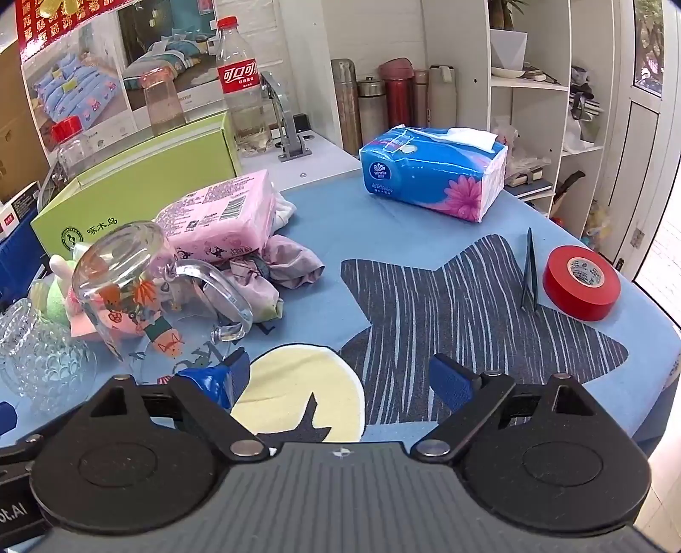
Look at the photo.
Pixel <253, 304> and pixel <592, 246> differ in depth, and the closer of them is pixel <253, 304>.
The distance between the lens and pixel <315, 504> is 0.041 metres.
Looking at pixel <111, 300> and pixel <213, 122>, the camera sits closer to pixel <111, 300>.
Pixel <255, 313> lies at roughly 0.200 metres from the camera.
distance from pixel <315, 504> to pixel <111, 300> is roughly 0.143 metres
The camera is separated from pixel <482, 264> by 0.235 metres.
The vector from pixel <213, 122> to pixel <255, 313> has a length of 0.338 metres.
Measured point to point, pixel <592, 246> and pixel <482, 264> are 1.226 metres apart.
